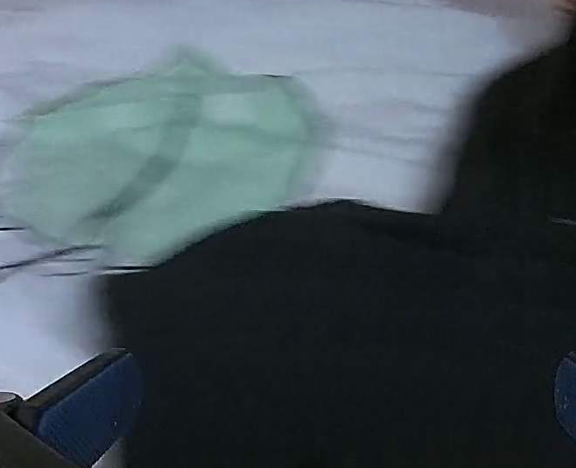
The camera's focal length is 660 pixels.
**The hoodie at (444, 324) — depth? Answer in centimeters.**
27.8

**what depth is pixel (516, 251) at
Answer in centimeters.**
31.7

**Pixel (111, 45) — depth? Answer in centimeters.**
52.3

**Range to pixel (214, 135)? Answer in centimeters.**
42.5

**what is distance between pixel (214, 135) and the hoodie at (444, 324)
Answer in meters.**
0.215

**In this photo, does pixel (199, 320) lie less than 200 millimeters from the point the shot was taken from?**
no

